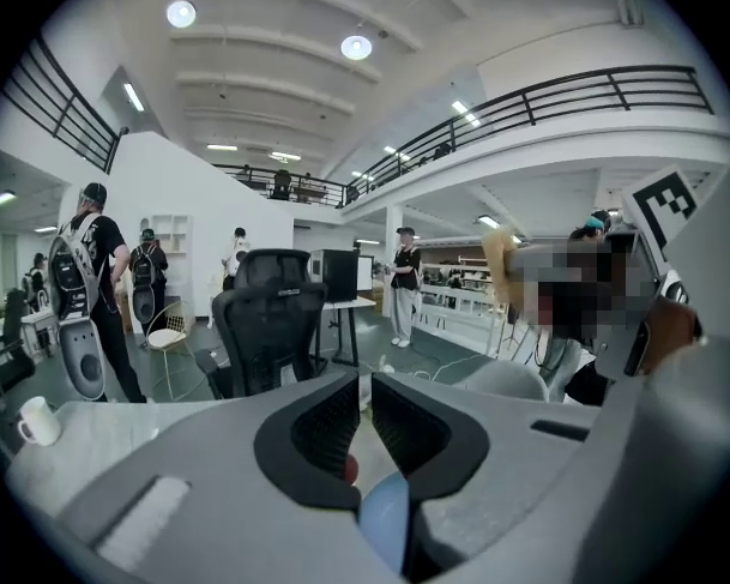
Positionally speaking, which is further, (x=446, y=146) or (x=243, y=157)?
(x=243, y=157)

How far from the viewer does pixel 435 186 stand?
2.46 meters

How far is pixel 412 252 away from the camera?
2.17 metres

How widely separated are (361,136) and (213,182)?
421.2 cm

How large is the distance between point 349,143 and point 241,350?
21.513 ft

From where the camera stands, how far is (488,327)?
2232 millimetres

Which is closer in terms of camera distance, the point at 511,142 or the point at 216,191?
the point at 511,142

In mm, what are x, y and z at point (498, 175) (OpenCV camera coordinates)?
(1685, -1463, 1703)

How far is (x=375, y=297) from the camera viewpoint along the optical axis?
14.069 ft

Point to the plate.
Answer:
[384, 522]

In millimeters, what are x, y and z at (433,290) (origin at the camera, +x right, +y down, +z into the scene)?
(1248, -17, 3167)

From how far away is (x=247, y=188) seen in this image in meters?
2.63

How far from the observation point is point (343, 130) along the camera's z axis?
4.91 m

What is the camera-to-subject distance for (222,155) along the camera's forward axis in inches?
182.34

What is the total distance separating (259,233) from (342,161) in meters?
4.49

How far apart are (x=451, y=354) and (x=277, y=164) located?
8.45m

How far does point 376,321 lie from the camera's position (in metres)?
3.50

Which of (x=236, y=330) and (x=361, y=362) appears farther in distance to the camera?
(x=361, y=362)
